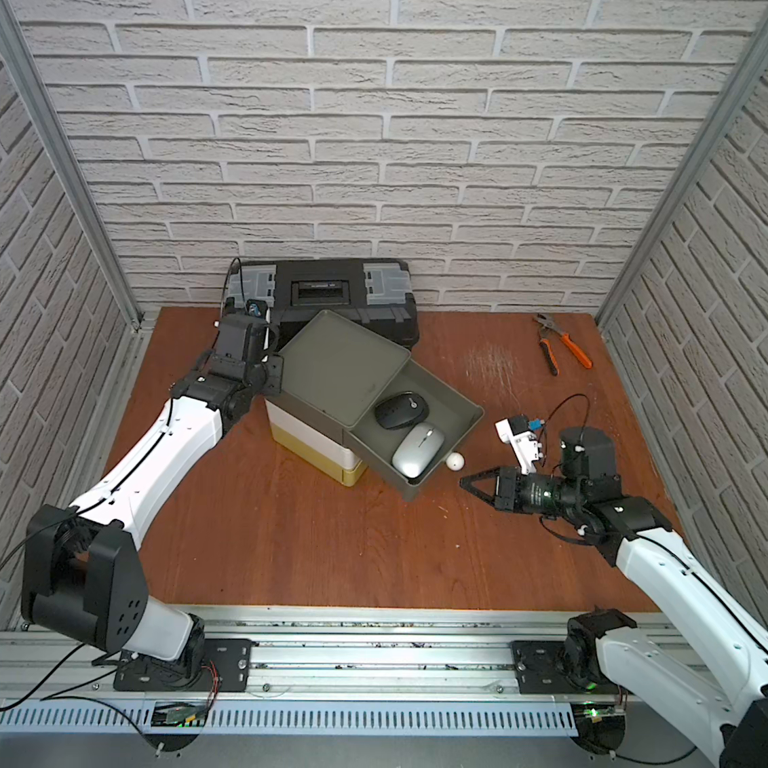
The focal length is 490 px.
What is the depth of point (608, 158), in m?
0.949
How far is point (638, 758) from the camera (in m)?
0.693
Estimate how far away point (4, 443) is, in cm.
79.4
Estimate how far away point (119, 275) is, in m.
1.146
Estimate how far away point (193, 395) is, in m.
0.583
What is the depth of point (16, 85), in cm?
81.5
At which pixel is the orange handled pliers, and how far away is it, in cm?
(545, 336), 119.7 cm
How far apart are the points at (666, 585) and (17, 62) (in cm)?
116.3
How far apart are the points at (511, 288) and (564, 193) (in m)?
0.259
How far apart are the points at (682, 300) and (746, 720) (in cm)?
79.0
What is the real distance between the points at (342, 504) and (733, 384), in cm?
72.0
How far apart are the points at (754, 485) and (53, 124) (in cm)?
135.2
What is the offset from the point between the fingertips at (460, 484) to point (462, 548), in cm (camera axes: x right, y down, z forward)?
2.5, 13.6, 8.9
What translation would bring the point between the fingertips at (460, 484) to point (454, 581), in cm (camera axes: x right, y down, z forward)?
0.3, 17.9, 5.4
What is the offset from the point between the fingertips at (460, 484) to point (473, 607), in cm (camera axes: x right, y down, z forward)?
2.8, 21.2, 2.9
